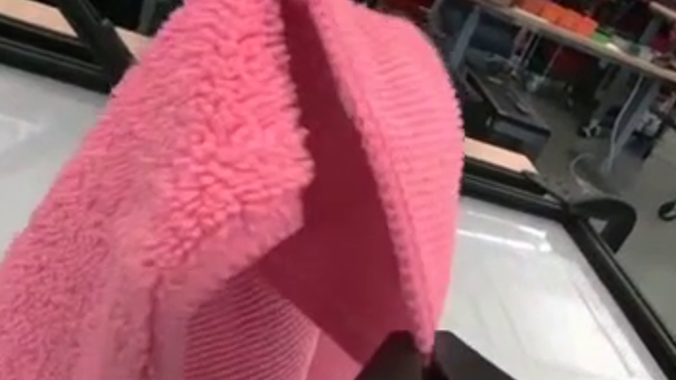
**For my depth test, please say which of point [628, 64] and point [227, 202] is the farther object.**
Point [628, 64].

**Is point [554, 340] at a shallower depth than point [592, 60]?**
Yes.

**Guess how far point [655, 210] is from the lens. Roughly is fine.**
~3.2 m.

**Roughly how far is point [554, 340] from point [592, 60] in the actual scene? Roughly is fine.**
~3.8 m.

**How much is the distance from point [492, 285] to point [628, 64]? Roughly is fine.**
~2.6 m.

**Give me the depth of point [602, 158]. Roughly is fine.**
~3.5 m.

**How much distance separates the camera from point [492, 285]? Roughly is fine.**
~0.5 m.

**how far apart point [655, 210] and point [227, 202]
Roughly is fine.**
~3.5 m.

